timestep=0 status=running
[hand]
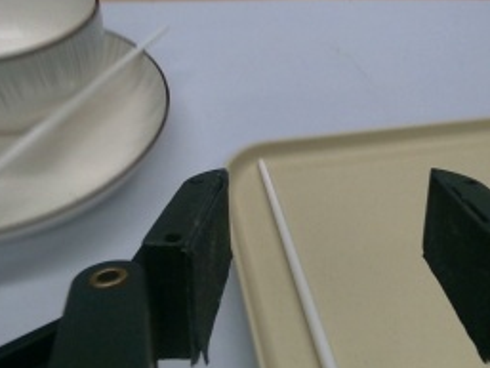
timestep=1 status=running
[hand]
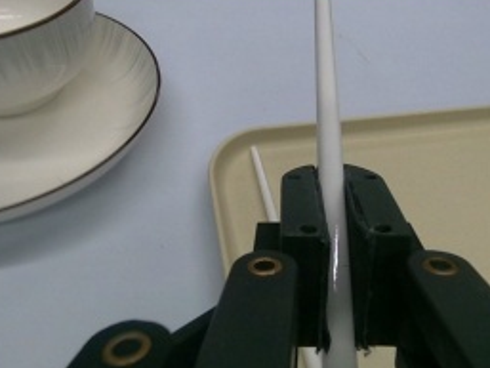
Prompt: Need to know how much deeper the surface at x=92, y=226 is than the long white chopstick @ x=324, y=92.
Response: 92mm

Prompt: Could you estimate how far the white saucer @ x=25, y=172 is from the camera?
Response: 228mm

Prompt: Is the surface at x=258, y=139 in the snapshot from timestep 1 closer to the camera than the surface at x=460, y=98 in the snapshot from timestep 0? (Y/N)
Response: Y

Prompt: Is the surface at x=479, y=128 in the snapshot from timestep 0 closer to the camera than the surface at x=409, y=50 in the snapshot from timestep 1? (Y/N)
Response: Y

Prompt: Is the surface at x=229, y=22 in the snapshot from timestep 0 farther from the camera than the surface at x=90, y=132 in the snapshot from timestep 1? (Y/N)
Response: Y

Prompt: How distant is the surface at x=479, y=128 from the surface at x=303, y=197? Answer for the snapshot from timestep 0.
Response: 150mm

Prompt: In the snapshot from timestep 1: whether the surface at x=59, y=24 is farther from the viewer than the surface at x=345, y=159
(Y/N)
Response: N

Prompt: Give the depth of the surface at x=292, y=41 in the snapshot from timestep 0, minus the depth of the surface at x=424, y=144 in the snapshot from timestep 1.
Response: 97mm

